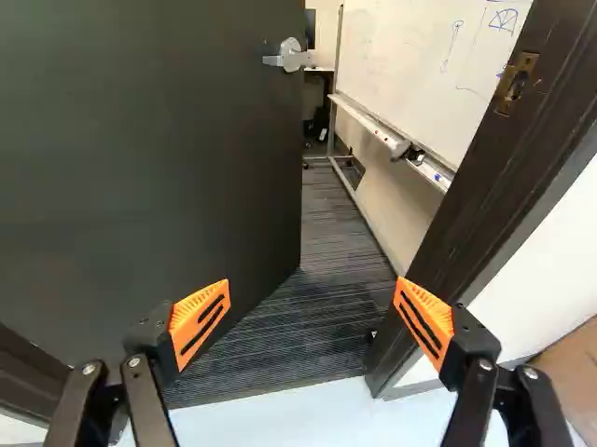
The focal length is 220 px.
Measured from the camera, the spot at pixel 444,257 is 421 millimeters away.
Depth-wise, of the whiteboard near 410,65 and the door near 141,168, the nearer is the door.
Seen from the camera, the strike plate near 515,84 lies at a depth of 271 millimeters.
Looking through the camera, the handle near 291,58 is about 630 millimeters away.
